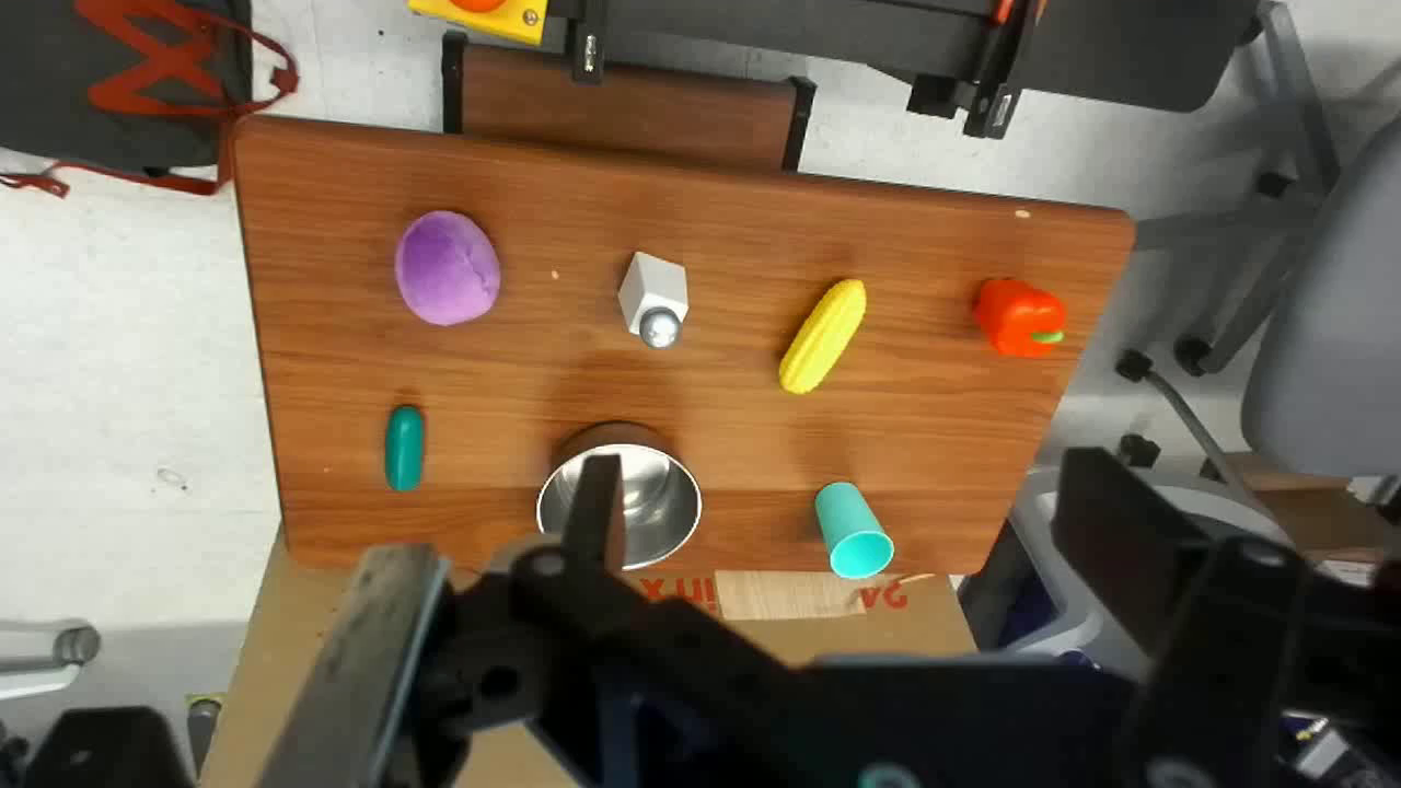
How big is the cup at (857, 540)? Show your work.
Actual span ≈ 7.9 cm
Endpoints: (843, 482), (867, 577)
Apparent span = √((867 - 843)² + (577 - 482)²) = 98 px
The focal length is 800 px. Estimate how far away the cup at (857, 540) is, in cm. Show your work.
Depth = focal length × actual span / apparent span = 800 × 7.9 / 98 = 64.5 cm
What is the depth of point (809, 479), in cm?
66.5
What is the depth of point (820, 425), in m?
0.633
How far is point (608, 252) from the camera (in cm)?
52.7
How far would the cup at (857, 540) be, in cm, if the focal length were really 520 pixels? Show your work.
Depth = focal length × actual span / apparent span = 520 × 7.9 / 98 = 41.9 cm
